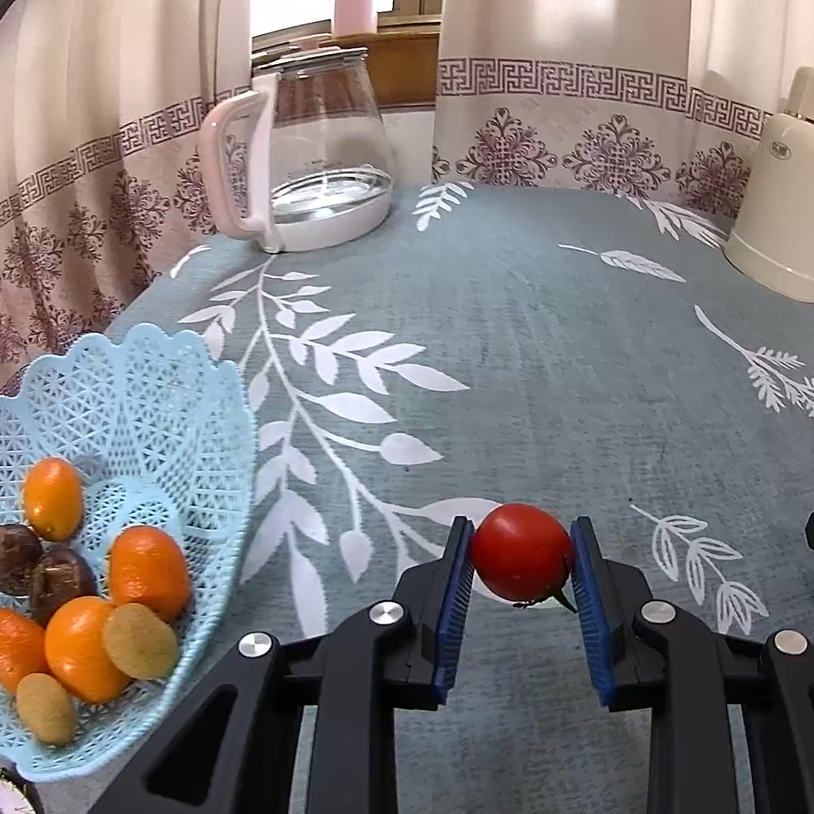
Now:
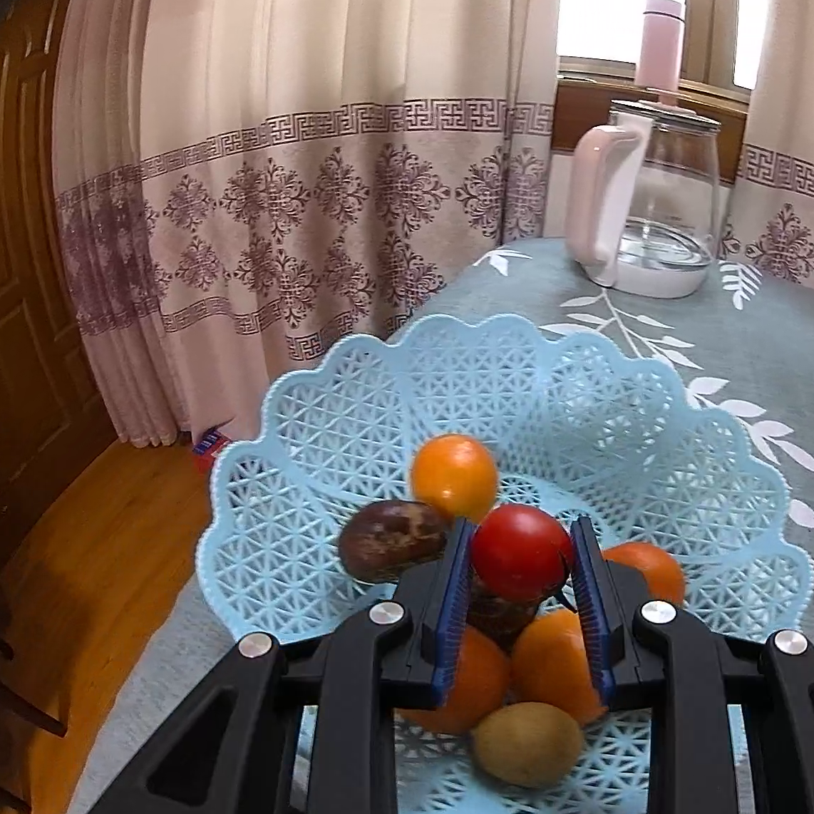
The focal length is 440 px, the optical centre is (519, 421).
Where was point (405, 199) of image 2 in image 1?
[136, 222]
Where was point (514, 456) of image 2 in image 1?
[113, 461]
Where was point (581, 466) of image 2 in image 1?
[157, 456]
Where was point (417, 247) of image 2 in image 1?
[155, 264]
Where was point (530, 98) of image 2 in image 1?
[226, 86]
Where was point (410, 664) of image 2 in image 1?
on the gripper
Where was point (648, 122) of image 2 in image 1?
[275, 77]
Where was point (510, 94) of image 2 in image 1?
[208, 89]
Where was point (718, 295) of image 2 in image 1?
[402, 223]
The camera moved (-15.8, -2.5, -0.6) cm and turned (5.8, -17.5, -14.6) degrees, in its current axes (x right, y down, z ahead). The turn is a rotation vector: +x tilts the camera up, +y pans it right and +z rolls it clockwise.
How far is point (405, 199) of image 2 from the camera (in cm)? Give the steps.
Same point in image 1: (136, 222)
Lens distortion: too large to triangulate
Estimated depth: about 59.3 cm
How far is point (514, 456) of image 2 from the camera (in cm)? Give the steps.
Same point in image 1: (113, 461)
Lens distortion: too large to triangulate
Estimated depth: about 22.1 cm
